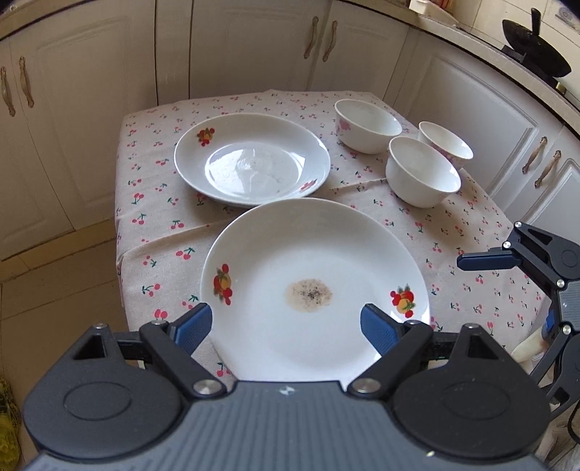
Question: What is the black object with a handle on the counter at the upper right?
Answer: A frying pan

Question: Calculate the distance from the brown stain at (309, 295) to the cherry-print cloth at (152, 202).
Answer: 18.9 centimeters

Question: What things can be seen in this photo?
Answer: Two white plates, several white bowls, a table with a patterned cloth, kitchen cabinets, a black pan, part of a second robot arm and a black gripper are in view.

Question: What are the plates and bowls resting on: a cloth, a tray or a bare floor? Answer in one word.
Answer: Cloth

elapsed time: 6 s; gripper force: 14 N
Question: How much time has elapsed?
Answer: 6 s

